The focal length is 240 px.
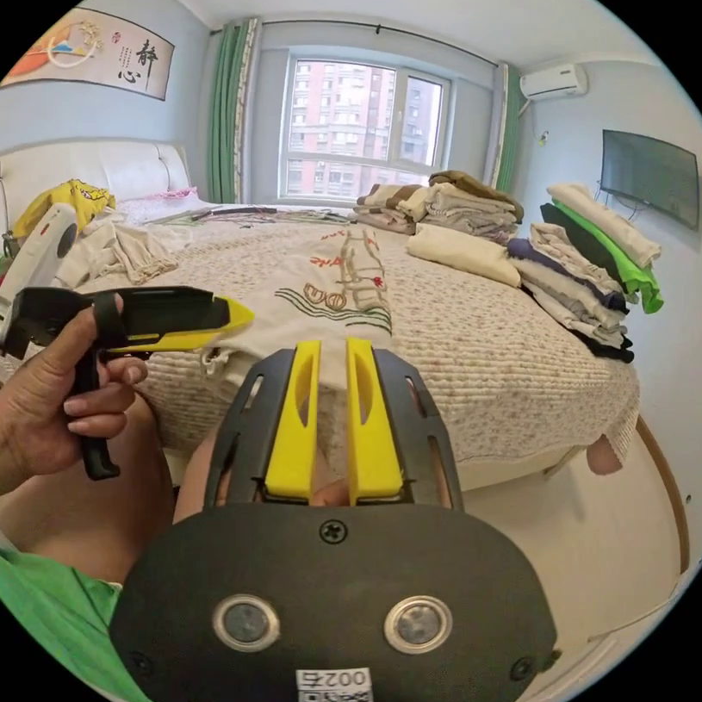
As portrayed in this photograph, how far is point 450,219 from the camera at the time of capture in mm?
896

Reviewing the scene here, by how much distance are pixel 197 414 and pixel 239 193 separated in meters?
2.893

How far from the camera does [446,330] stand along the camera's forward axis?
36.3 centimetres

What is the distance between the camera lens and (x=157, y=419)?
0.309m

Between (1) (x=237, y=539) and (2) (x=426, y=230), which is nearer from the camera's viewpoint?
(1) (x=237, y=539)

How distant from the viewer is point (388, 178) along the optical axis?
8.659 ft

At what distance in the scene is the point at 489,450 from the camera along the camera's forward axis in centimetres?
40.3

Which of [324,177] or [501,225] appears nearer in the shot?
[501,225]

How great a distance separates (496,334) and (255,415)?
424 millimetres

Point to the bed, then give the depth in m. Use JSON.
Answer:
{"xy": [502, 357], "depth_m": 0.343}

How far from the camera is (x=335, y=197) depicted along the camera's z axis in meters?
2.655

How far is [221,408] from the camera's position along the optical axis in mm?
297

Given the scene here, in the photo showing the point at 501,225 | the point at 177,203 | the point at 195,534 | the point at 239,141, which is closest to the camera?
the point at 195,534

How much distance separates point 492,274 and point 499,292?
0.113 m

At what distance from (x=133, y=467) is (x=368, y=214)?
1.386m

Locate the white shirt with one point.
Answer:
(322, 293)

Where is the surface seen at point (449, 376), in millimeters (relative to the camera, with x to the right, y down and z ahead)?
(137, 36, 320)

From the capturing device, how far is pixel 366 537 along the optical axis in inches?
1.74

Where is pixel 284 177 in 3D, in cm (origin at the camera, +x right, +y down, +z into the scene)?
(-79.2, -215.6, 245.6)
